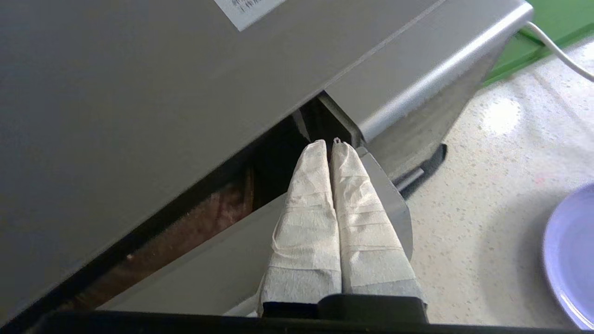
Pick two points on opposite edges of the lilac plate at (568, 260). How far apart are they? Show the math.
Real size: about 13.0 cm
Edges: (568, 195), (568, 315)
Size in the image = 315 - 195 = 120 px
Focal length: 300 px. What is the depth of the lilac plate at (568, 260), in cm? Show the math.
Depth = focal length * real size / size in the image = 300 * 13.0 / 120 = 32.5 cm
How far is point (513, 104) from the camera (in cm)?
39.6
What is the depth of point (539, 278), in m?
0.343
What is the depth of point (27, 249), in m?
0.143
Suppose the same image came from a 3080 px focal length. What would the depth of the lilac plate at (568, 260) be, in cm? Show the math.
Depth = focal length * real size / size in the image = 3080 * 13.0 / 120 = 333.7 cm
